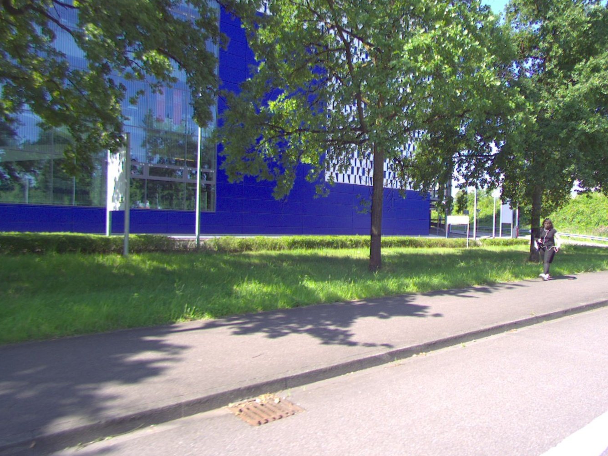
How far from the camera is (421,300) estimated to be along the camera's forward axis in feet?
26.8

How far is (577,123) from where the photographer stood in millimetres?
14949

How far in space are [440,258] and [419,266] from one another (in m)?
3.76

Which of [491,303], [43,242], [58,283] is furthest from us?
[43,242]

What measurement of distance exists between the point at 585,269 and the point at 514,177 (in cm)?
951

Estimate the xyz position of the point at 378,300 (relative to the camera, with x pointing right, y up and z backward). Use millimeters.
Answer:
(1354, -1240, -8030)

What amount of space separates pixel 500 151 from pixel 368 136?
9.44 m

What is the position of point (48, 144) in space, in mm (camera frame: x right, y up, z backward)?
(-14852, 4669, -27337)

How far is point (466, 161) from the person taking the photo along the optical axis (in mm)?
19988

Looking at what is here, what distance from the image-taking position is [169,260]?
14.6 metres

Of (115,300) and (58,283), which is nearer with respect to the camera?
(115,300)

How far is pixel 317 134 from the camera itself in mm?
15508

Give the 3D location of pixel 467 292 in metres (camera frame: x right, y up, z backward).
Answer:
(3.38, -1.29, -9.15)

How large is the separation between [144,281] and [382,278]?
223 inches

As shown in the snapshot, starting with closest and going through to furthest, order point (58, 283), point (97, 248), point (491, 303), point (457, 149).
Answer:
point (491, 303)
point (58, 283)
point (97, 248)
point (457, 149)

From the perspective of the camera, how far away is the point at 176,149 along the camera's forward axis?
50.8 meters

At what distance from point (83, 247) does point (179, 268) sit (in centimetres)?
430

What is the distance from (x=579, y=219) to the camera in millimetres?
58563

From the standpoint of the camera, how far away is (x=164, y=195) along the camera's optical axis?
50.0m

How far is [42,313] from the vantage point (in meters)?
5.90

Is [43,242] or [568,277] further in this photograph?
[43,242]

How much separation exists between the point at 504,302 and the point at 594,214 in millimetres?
60489

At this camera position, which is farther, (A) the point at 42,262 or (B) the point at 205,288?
(A) the point at 42,262
